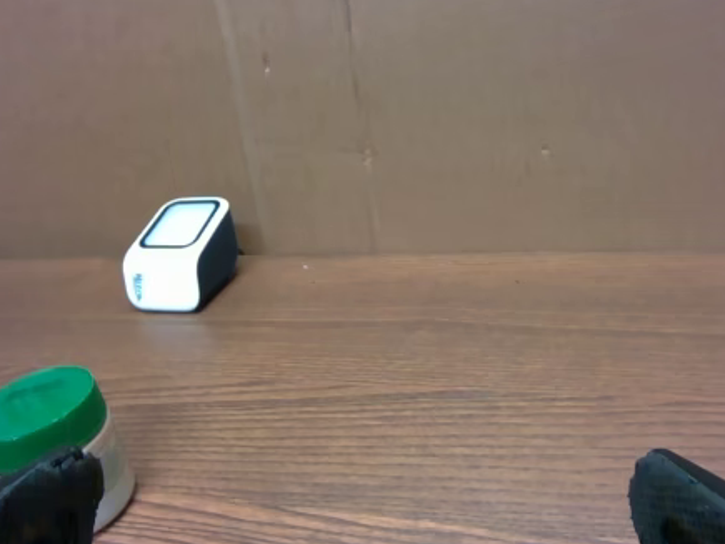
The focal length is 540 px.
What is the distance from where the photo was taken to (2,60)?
2.247ft

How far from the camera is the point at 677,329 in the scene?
44.0cm

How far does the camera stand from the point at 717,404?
0.356 meters

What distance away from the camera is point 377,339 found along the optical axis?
48.2cm

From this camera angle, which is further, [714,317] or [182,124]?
[182,124]

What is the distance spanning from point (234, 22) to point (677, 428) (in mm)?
558

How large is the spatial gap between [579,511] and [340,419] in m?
0.169

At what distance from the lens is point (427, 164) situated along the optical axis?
0.598m

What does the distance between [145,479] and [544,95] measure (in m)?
0.487

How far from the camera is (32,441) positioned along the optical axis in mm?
285

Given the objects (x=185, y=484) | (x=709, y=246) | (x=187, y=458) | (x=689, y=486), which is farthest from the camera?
(x=709, y=246)

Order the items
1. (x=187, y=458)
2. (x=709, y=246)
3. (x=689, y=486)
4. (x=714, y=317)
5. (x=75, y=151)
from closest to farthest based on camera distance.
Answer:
(x=689, y=486), (x=187, y=458), (x=714, y=317), (x=709, y=246), (x=75, y=151)

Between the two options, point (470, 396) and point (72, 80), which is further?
point (72, 80)

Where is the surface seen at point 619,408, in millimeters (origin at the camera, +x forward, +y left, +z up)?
(365, -177, -93)

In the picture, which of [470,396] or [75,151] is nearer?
[470,396]

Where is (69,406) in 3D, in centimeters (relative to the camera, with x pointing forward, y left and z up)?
(30.1, 16.2, -7.4)

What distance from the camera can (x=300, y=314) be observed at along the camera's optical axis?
1.778 ft

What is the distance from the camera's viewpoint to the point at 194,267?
1.807 feet

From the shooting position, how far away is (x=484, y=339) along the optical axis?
462 millimetres

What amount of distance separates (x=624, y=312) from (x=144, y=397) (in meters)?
0.417

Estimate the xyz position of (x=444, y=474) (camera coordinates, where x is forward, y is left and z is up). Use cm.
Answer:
(33.2, -5.1, -12.5)

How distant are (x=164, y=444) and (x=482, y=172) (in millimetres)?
409

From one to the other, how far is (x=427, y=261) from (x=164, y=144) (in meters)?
0.354
